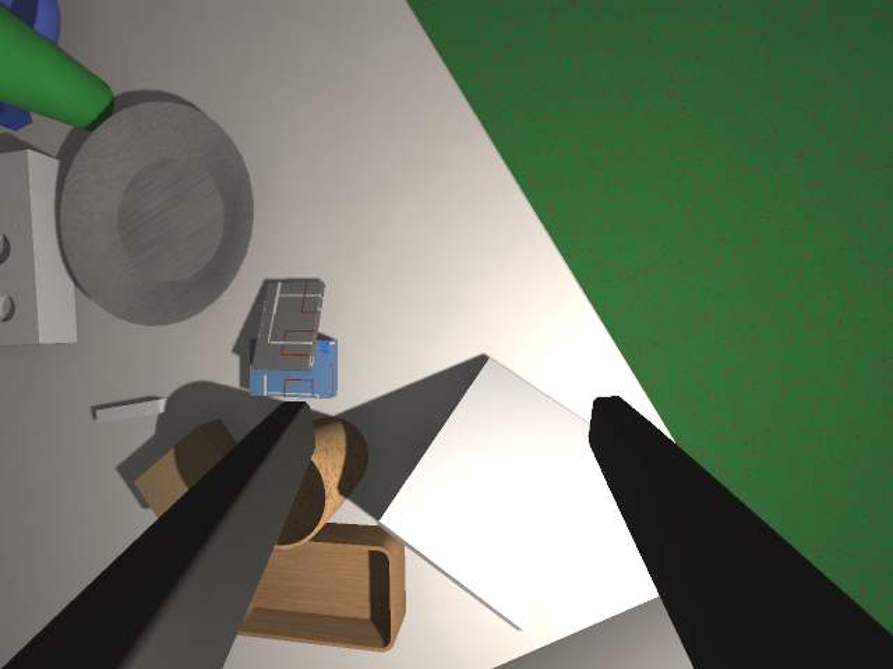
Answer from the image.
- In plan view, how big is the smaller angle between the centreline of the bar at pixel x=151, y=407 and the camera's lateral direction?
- 10°.
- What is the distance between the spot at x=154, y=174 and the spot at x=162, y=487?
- 0.320 metres.
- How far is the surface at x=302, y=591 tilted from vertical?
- 90°.
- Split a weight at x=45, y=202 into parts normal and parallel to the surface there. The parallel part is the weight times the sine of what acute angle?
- 90°.
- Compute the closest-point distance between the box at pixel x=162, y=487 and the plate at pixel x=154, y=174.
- 0.103 metres.
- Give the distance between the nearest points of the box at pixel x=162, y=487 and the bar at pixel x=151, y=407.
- 0.043 metres.
